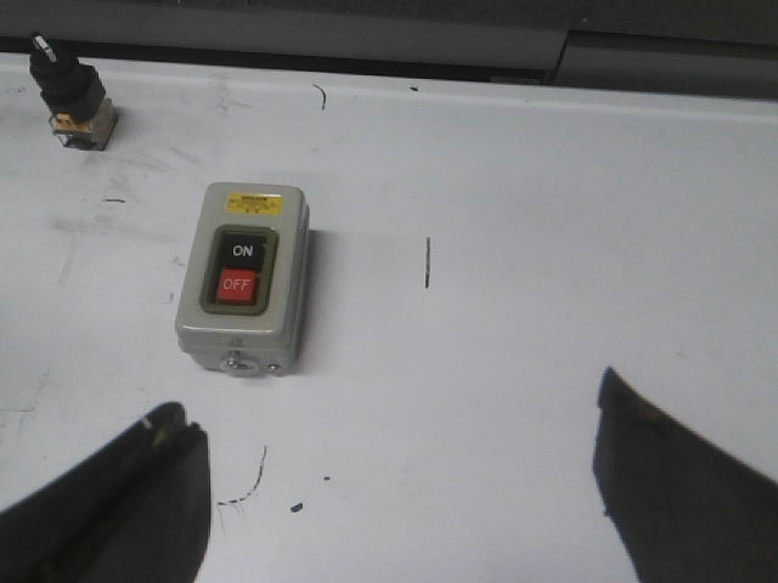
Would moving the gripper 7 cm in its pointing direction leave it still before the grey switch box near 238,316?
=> yep
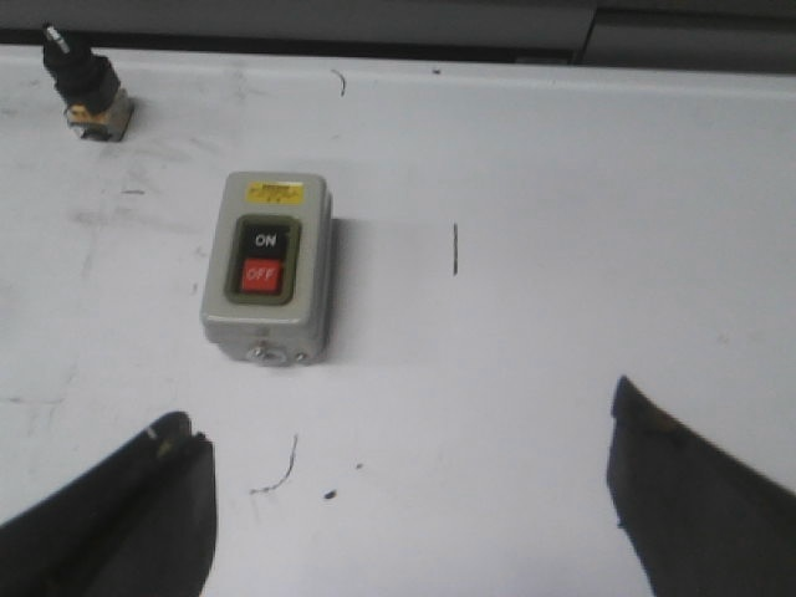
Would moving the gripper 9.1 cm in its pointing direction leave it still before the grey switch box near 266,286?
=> yep
